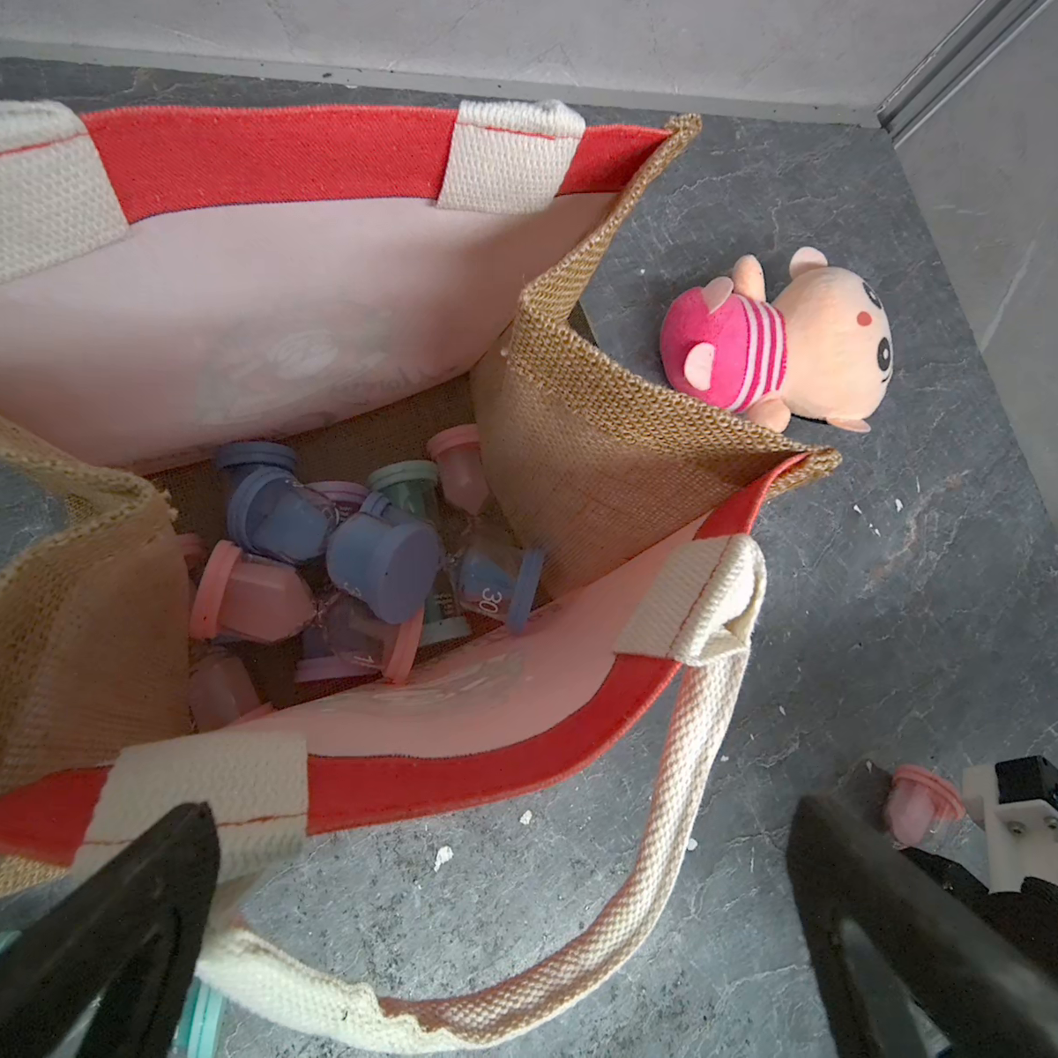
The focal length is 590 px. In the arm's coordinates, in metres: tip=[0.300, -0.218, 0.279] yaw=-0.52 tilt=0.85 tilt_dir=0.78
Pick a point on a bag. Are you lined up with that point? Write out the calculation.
Bag: at (120, 288)
Going straight down, the gripper lands at: (461, 817)
Error right in the image: about -0.095 m
Error up in the image: about 0.128 m
Image right, in the arm's axes = (cos(yaw), sin(yaw)) = (cos(-0.52), sin(-0.52)) = (0.868, -0.497)
Image up, in the arm's axes = (-sin(yaw), cos(yaw)) = (0.497, 0.868)
Move = error right * image right + error up * image up = -0.095 * (0.868, -0.497) + 0.128 * (0.497, 0.868) = (-0.019, 0.158) m
New position = tip + move = (0.300, -0.218) + (-0.019, 0.158) = (0.281, -0.060) m
Distance to move = sqrt((-0.019)^2 + 0.158^2) = 0.159 m
Lined up (within 0.02 m)? 0.159 >= 0.02, so no
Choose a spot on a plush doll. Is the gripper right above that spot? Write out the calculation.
Plush doll: at (790, 358)
Going straight down, the gripper lands at: (461, 817)
Error right in the image: about 0.275 m
Error up in the image: about 0.253 m
Image right, in the arm's axes = (cos(yaw), sin(yaw)) = (cos(-0.52), sin(-0.52)) = (0.868, -0.497)
Image up, in the arm's axes = (-sin(yaw), cos(yaw)) = (0.497, 0.868)
Move = error right * image right + error up * image up = 0.275 * (0.868, -0.497) + 0.253 * (0.497, 0.868) = (0.364, 0.083) m
New position = tip + move = (0.300, -0.218) + (0.364, 0.083) = (0.664, -0.135) m
Distance to move = sqrt(0.364^2 + 0.083^2) = 0.373 m
Lined up (within 0.02 m)? 0.373 >= 0.02, so no
